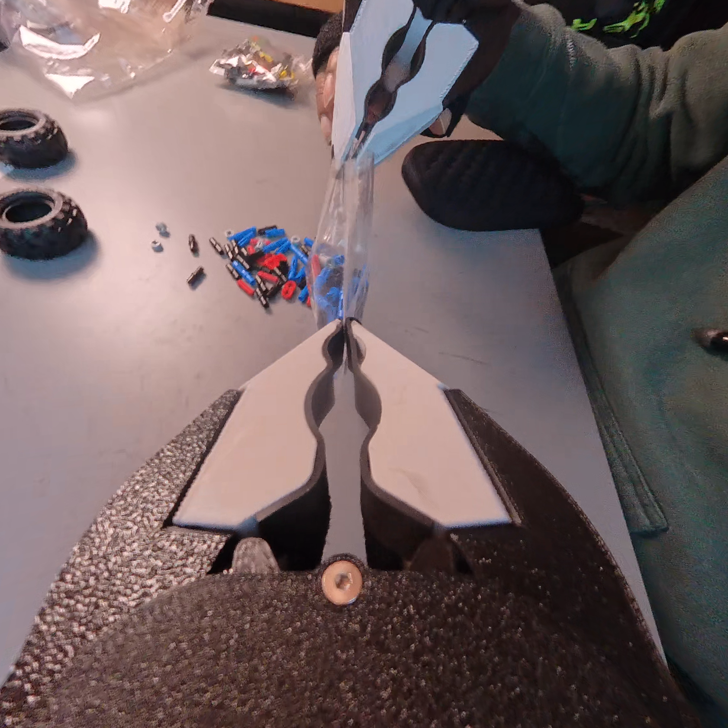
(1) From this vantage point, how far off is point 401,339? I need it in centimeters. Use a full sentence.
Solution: The estimated depth of point 401,339 from the camera is 24.8 centimeters.
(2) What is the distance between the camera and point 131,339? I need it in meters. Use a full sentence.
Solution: The camera is separated from point 131,339 by 0.212 meters.
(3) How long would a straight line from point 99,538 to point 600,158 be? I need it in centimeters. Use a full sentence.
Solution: Between point 99,538 and point 600,158, the distance is 44.6 centimeters.
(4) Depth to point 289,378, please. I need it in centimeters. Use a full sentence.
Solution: The distance between the lens and point 289,378 is 10.1 centimeters.
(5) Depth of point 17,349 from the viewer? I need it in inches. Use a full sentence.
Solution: The z-distance from the camera to point 17,349 is 7.7 inches.
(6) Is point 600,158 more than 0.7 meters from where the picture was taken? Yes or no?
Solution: No.
